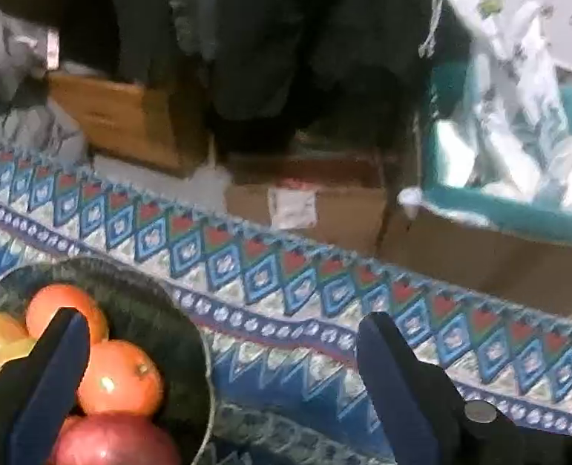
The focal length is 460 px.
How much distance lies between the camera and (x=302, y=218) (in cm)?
75.4

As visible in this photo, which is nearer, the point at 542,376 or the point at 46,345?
the point at 46,345

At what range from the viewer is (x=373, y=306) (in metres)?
0.343

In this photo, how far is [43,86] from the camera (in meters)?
0.876

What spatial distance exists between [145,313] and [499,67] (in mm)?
454

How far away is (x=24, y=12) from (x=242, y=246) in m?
0.851

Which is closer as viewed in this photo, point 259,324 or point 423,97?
point 259,324

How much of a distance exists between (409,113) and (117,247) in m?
0.448

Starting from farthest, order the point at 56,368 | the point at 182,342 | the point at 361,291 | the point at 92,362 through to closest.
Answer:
the point at 361,291 → the point at 182,342 → the point at 92,362 → the point at 56,368

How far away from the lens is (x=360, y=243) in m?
0.771

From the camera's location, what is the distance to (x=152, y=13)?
57.2cm

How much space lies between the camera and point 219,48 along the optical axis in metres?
0.544

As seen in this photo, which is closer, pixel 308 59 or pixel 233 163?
pixel 308 59

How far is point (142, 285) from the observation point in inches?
13.20

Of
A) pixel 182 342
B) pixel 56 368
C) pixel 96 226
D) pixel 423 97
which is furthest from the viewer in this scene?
pixel 423 97

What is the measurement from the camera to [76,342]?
0.103m

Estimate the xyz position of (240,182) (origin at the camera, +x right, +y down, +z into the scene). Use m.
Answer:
(-0.082, -0.090, 0.816)

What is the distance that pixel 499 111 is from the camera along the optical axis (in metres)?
0.512

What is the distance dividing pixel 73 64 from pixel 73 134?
0.160m

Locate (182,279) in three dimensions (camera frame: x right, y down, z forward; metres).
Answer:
(-0.088, 0.041, 0.383)

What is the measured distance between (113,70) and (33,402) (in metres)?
0.930

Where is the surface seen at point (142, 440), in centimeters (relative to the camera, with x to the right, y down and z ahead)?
(-7.6, 11.7, 22.7)

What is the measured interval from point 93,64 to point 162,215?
0.668 metres
